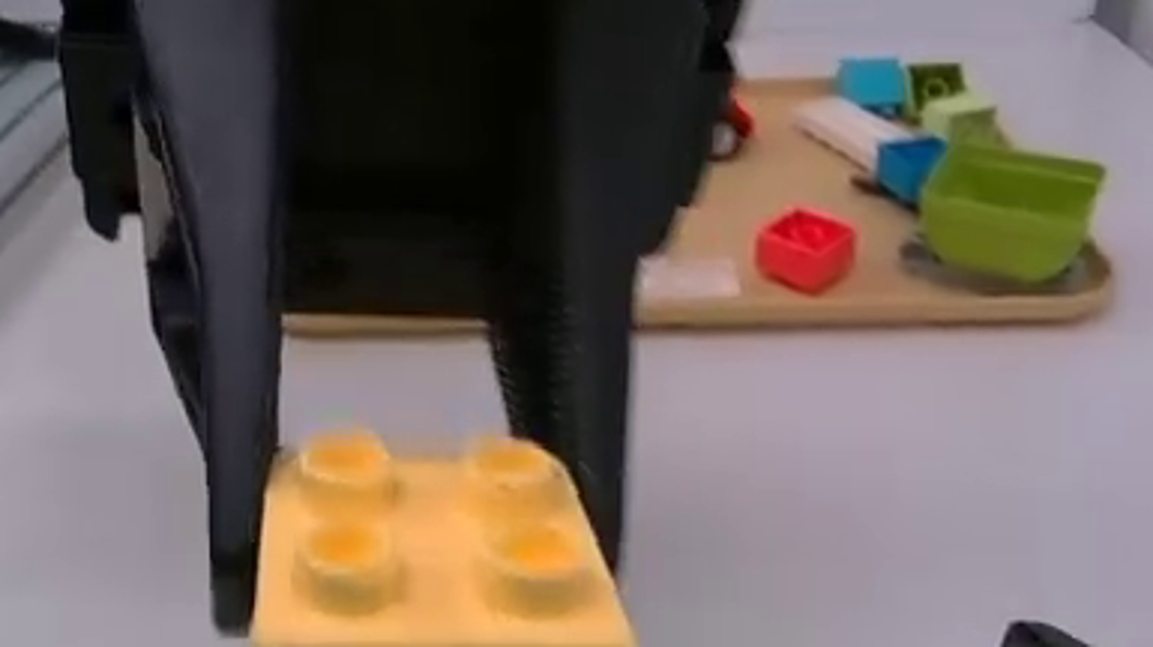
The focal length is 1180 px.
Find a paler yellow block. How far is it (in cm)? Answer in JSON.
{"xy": [444, 642], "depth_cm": 9.7}
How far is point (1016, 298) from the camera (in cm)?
47.9
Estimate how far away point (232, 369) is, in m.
0.126
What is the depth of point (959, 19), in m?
0.808
